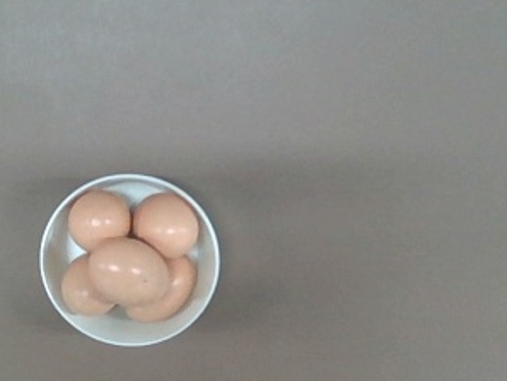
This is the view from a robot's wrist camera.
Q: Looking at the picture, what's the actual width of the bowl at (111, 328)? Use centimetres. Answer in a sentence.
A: The span of the bowl at (111, 328) from edge to edge is 12.0 centimetres.
